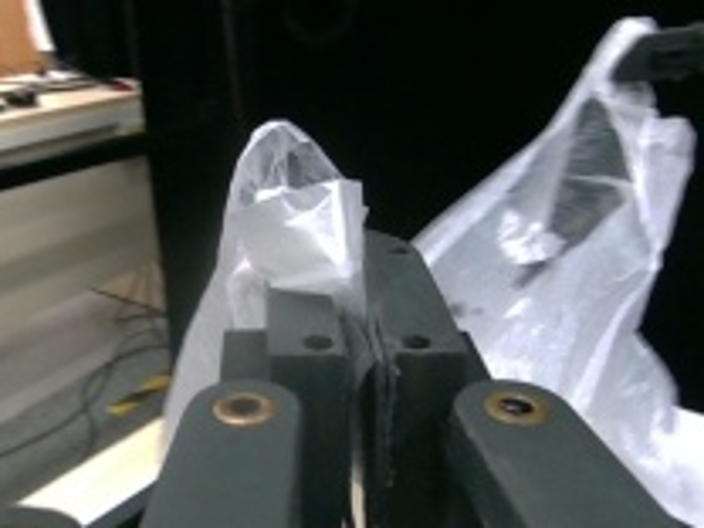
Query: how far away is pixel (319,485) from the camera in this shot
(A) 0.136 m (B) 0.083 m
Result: B
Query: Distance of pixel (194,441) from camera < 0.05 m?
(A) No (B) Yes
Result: A
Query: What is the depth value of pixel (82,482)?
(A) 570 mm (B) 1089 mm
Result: A
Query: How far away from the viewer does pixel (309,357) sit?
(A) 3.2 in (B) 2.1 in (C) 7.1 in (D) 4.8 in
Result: A
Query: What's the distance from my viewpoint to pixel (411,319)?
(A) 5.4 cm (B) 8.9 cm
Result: B
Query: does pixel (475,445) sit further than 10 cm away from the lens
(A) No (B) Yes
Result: A
